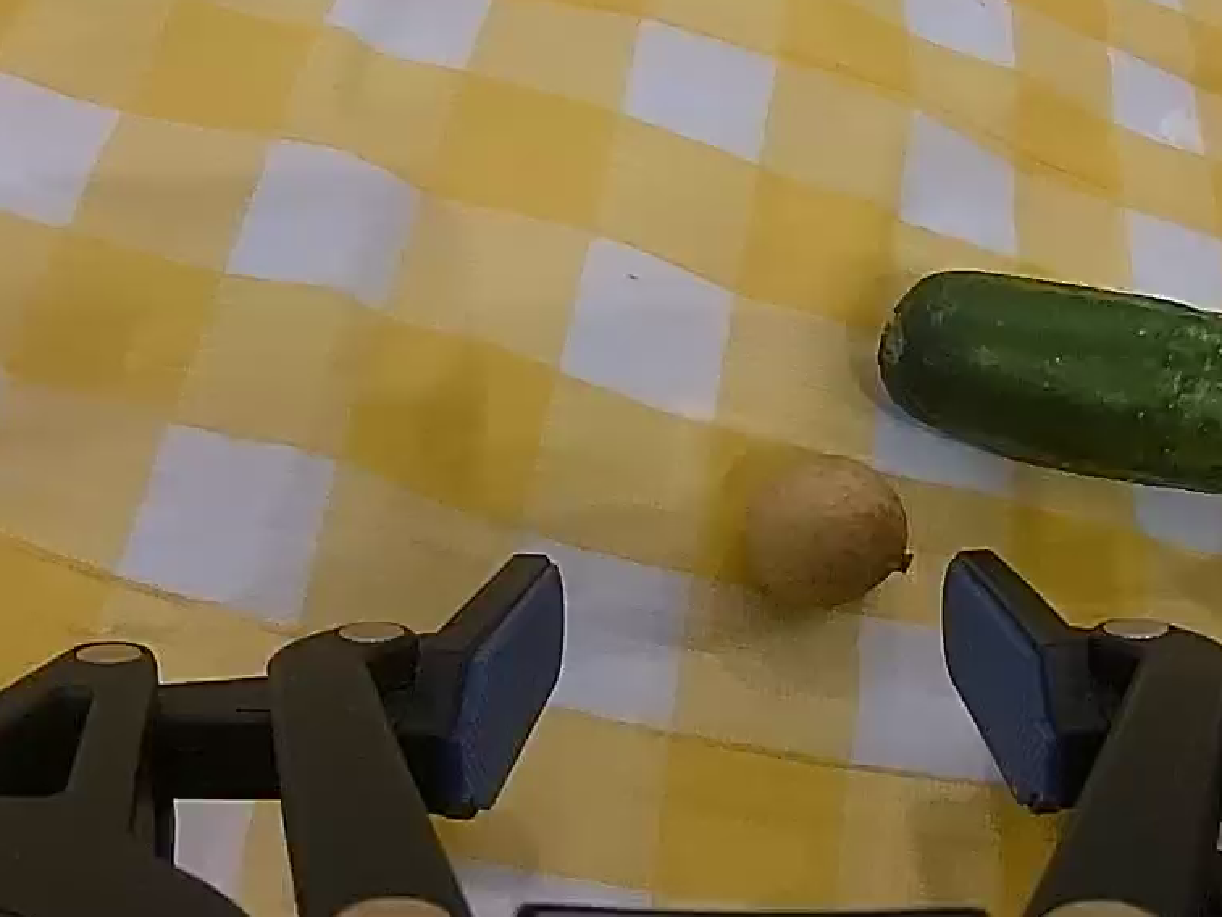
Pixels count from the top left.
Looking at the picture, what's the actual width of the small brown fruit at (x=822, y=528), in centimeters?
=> 2.9 centimeters
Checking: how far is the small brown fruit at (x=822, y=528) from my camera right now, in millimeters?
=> 199 millimeters
